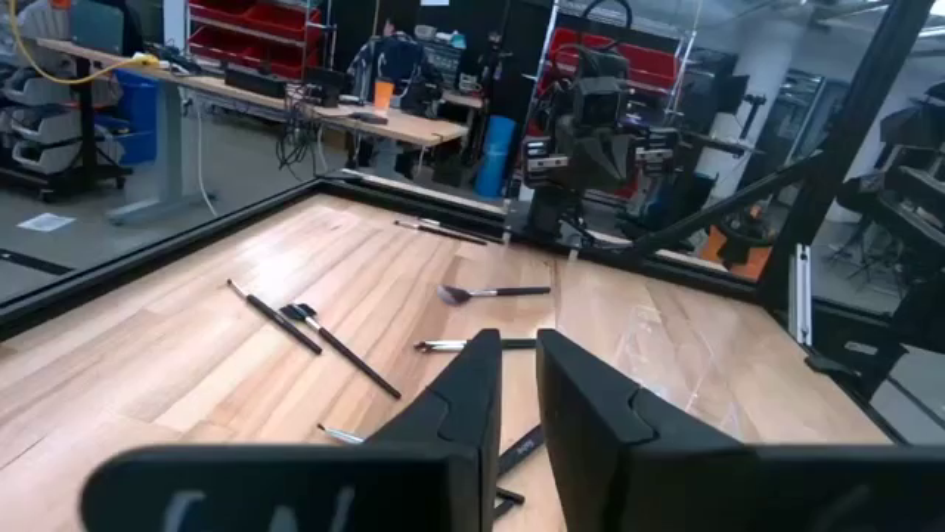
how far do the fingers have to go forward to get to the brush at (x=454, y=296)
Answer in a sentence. Looking down the gripper's axis, the fingertips are behind the brush at (x=454, y=296) by 40.0 cm.
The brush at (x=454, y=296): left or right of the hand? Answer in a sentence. The lateral correction needed for the brush at (x=454, y=296) is to the left.
